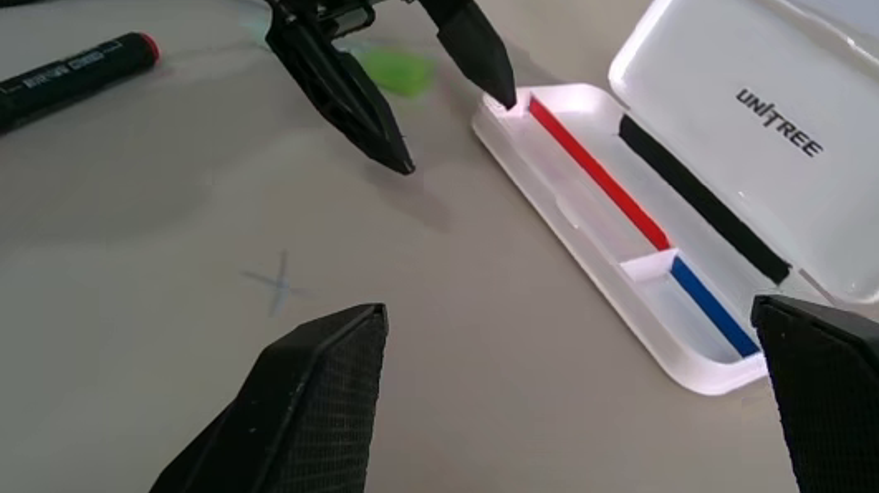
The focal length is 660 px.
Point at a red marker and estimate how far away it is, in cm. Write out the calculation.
Location: (75, 70)
Endpoints: (65, 59), (82, 98)
Size in the image = sqrt((82 - 65)^2 + (98 - 59)^2) = 43 px
True size ≈ 2.0 cm
Depth = focal length * true size / size in the image = 660 * 2.0 / 43 = 30.7 cm
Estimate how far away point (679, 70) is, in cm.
37.5
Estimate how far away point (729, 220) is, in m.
0.335
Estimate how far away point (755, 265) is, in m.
0.321
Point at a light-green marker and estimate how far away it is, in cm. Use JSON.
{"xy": [394, 70], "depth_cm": 38.7}
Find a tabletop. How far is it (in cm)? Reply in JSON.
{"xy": [278, 282], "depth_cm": 24.9}
